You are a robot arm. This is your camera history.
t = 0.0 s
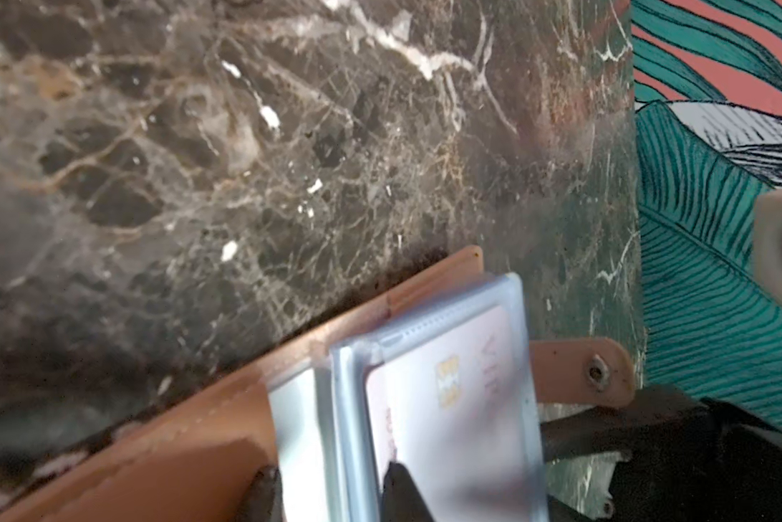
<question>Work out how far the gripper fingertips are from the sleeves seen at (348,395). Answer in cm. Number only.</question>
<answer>2.0</answer>
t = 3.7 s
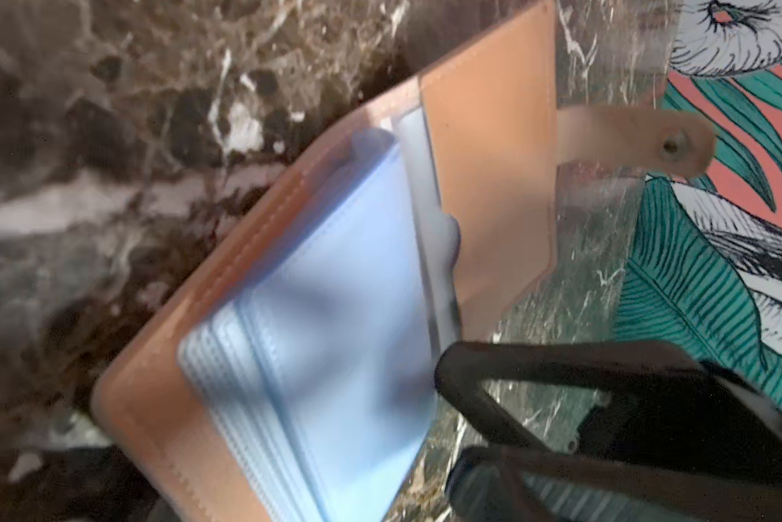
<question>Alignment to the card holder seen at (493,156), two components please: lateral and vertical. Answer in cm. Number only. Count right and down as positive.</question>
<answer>(5.6, -3.3)</answer>
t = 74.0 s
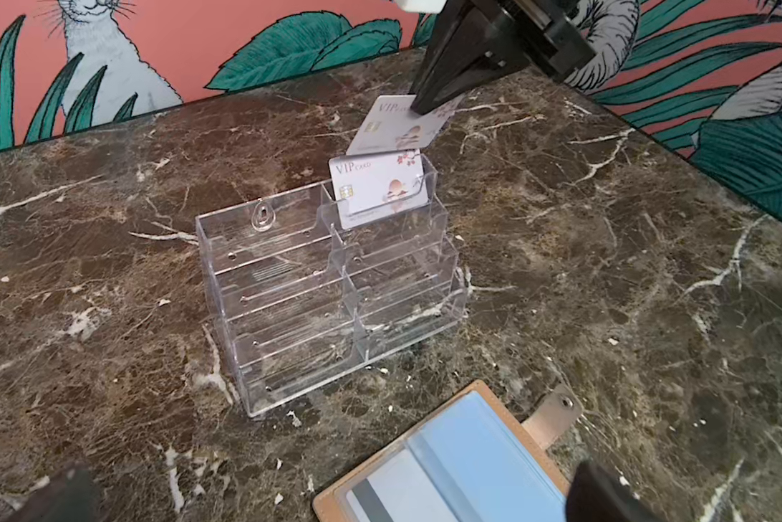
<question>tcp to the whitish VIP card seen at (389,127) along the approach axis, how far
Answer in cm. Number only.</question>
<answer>27.8</answer>
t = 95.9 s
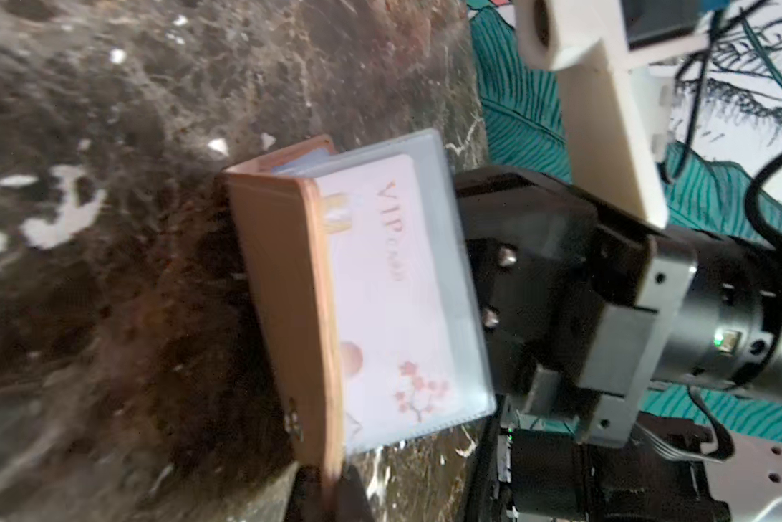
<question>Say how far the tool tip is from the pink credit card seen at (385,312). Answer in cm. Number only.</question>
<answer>4.7</answer>
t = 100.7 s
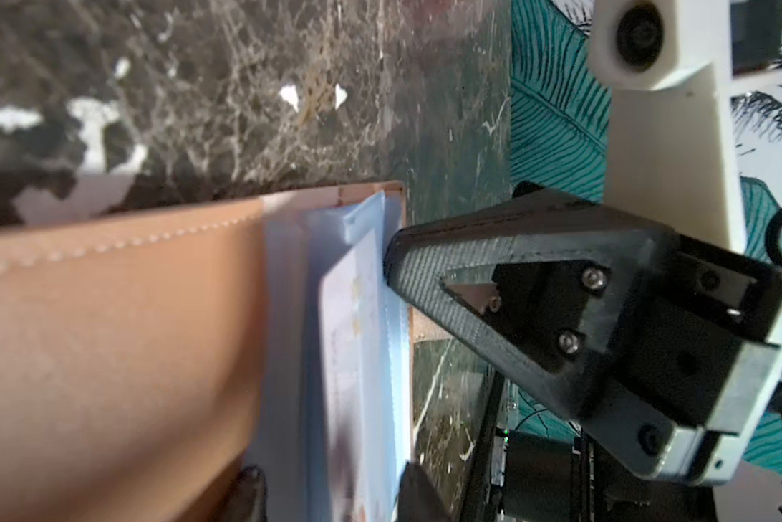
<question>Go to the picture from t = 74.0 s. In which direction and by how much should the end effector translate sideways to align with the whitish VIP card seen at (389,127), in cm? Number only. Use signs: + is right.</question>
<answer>5.0</answer>
